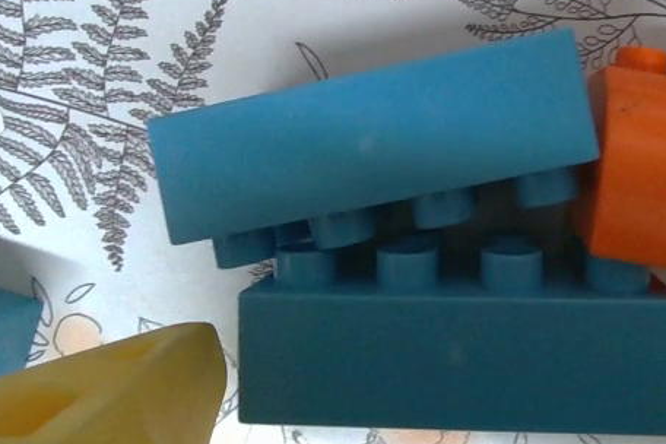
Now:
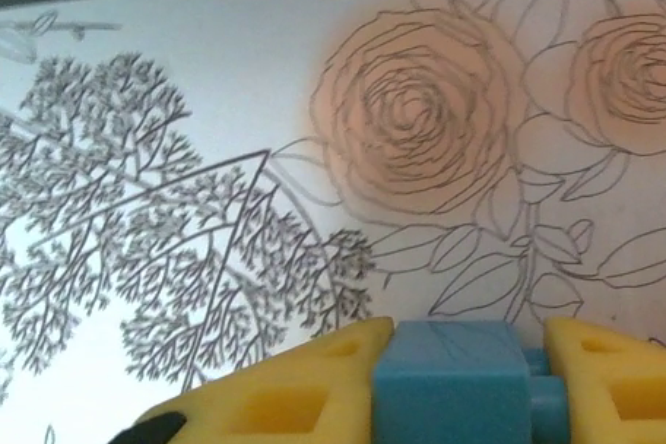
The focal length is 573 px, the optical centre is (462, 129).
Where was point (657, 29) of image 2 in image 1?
out of view
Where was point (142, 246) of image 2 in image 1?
out of view
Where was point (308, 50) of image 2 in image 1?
out of view
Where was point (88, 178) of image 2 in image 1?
out of view
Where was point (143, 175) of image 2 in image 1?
out of view
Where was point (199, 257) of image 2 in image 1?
out of view
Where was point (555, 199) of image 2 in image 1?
out of view
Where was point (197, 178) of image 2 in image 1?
out of view
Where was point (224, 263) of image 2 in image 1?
out of view
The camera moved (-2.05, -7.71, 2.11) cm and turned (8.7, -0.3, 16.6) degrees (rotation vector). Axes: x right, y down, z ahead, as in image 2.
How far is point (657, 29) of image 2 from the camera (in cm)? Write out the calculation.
Match in image 1: out of view, so can't triangulate
Estimated depth: about 10.3 cm
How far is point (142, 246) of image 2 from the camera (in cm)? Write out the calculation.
Match in image 1: out of view, so can't triangulate
Estimated depth: about 10.6 cm
